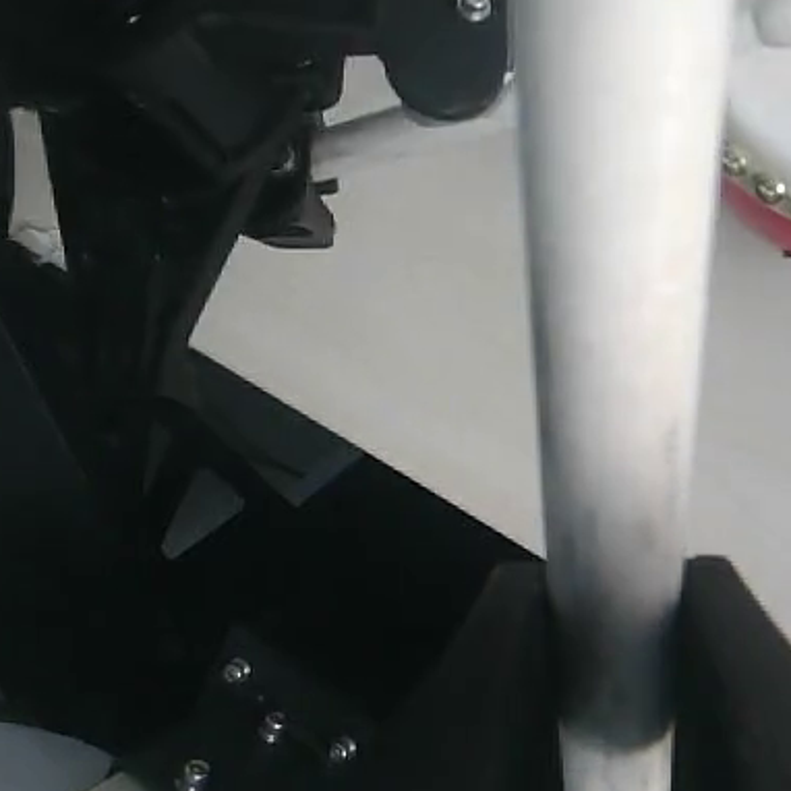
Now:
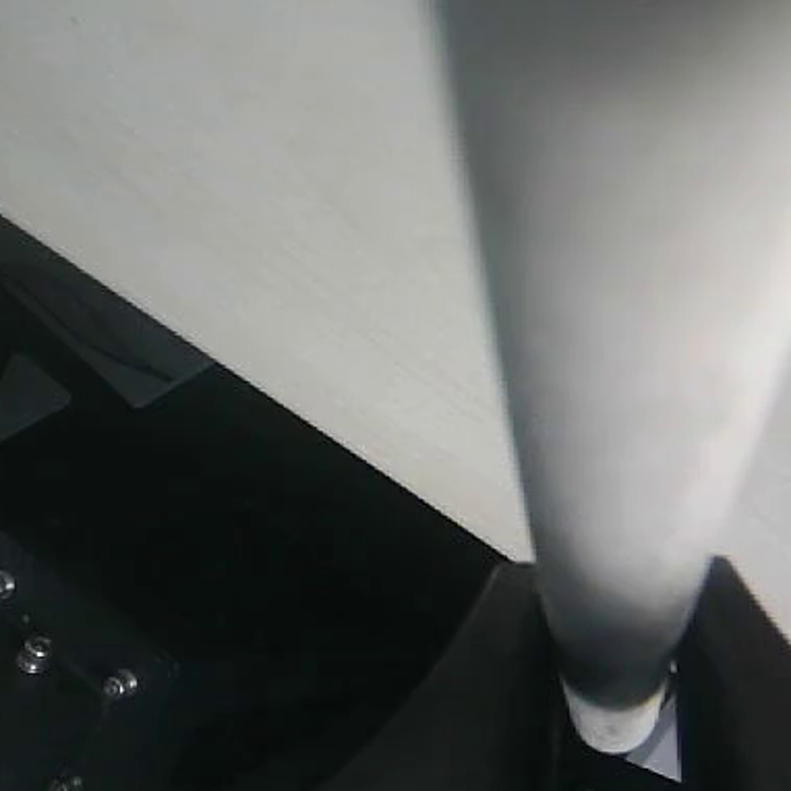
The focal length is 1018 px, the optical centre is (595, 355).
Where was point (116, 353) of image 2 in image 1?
[287, 462]
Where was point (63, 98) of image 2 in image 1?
[236, 257]
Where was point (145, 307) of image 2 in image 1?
[311, 423]
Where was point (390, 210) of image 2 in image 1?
[508, 332]
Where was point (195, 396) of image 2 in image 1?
[354, 494]
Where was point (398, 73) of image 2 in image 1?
[509, 222]
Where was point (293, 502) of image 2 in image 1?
[439, 578]
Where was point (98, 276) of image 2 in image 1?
[270, 400]
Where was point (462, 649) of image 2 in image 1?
on the gripper
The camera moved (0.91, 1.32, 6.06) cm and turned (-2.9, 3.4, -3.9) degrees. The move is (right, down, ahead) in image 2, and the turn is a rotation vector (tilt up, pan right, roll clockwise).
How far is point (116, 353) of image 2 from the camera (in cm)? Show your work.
Match in image 1: (287, 462)
Lens distortion: small
With the camera's turn undone = (287, 462) rotated by (2.9, -3.4, 3.9) degrees = (216, 388)
Parallax in x = 216 - 116 = 100 px
Pixels from centre = 216 - 595 = -379 px
Depth = (focal length × move right - pixels from centre × move ahead) / parallax = (1018 × 0.91 - (-379) × 6.06) / 100 = (926.38 - (-2296.74)) / 100 = 3223.12 / 100 = 32.2 cm
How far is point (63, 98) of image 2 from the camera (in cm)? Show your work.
Match in image 1: (236, 257)
Lens distortion: small
With the camera's turn undone = (236, 257) rotated by (2.9, -3.4, 3.9) degrees = (173, 175)
Parallax in x = 173 - 63 = 110 px
Pixels from centre = 173 - 595 = -422 px
Depth = (focal length × move right - pixels from centre × move ahead) / parallax = (1018 × 0.91 - (-422) × 6.06) / 110 = (926.38 - (-2557.32)) / 110 = 3483.7 / 110 = 31.7 cm
